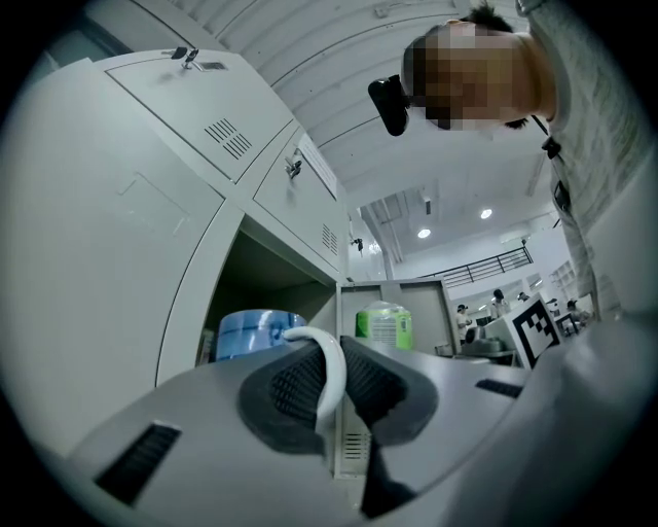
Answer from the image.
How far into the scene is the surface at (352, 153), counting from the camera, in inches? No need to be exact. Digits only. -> 56
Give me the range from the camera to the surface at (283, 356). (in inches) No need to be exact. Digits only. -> 3
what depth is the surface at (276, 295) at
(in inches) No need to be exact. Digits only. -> 19
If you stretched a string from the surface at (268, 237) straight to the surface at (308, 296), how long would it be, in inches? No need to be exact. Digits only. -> 9
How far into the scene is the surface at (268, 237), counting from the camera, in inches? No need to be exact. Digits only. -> 8
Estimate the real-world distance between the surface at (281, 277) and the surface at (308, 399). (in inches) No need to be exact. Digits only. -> 13
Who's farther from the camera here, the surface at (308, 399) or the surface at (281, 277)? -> surface at (281, 277)
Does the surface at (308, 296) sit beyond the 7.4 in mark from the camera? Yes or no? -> yes
